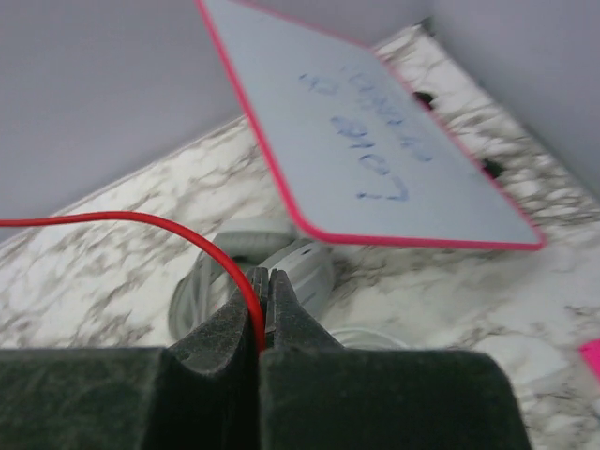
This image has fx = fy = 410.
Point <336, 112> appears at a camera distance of 404 millimetres.
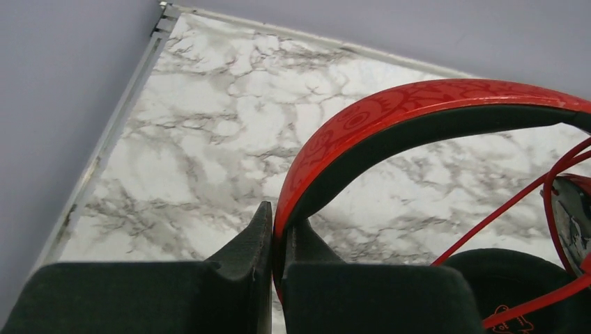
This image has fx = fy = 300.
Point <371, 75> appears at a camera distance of 492 millimetres.
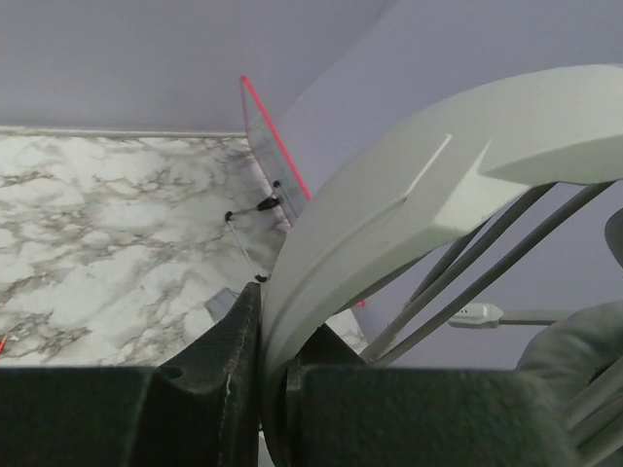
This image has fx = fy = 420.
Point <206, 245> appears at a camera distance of 786 millimetres.
